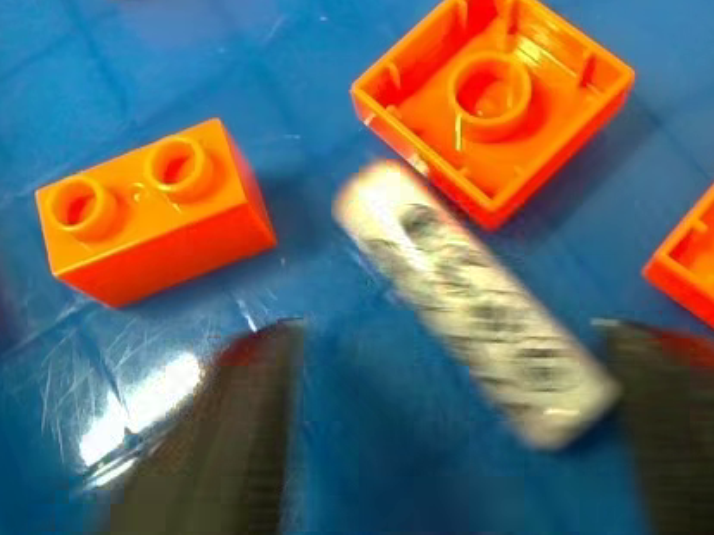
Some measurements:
The range from the camera to the square brick near (x=492, y=88) is 0.119m.
Relative to the camera, the battery near (x=475, y=301) sits at a depth of 0.101m.
In the real world, the longest dimension of the battery near (x=475, y=301) is about 0.052m.
The square brick near (x=492, y=88) and the battery near (x=475, y=301) sit about 0.041m from each other.
The true width of the battery near (x=475, y=301) is 0.015m.
